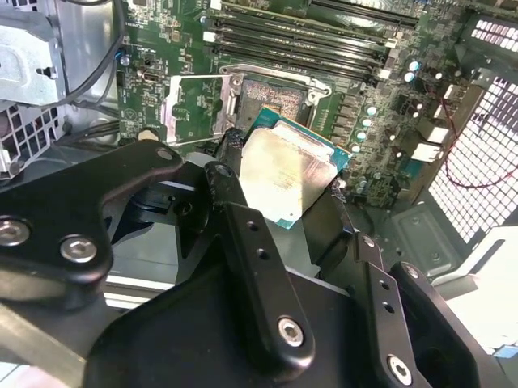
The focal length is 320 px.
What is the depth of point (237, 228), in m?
0.08
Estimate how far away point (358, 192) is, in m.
0.35
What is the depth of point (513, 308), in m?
0.24
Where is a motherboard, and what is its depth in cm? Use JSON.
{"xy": [351, 70], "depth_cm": 28.0}
